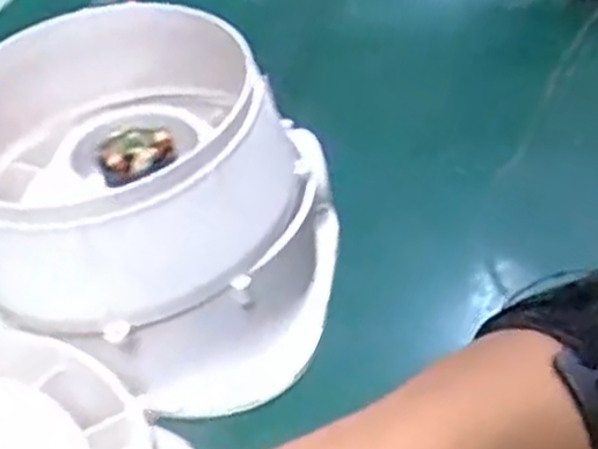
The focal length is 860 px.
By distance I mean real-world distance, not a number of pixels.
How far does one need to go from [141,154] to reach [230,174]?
5.1 cm

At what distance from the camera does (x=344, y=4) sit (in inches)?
22.84

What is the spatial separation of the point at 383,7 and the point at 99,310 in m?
0.351

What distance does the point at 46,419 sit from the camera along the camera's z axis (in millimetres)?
260

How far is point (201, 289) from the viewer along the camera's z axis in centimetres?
28.7

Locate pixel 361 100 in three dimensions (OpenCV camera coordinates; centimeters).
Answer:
(4.0, -8.0, 54.8)

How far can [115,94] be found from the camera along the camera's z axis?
371mm

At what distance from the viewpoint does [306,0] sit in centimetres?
58.6

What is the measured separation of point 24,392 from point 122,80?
6.03 inches

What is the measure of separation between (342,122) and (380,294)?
128mm

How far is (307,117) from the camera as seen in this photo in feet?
1.842

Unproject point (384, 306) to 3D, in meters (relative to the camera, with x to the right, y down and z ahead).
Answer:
(0.061, 0.058, 0.605)

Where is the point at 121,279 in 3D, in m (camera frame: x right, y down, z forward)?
(-0.056, 0.017, 0.273)

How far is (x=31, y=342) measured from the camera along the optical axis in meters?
0.276

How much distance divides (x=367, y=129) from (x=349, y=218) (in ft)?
0.222

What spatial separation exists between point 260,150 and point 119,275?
0.066m

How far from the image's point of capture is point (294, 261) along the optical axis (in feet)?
1.134

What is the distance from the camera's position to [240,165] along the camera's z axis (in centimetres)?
28.3
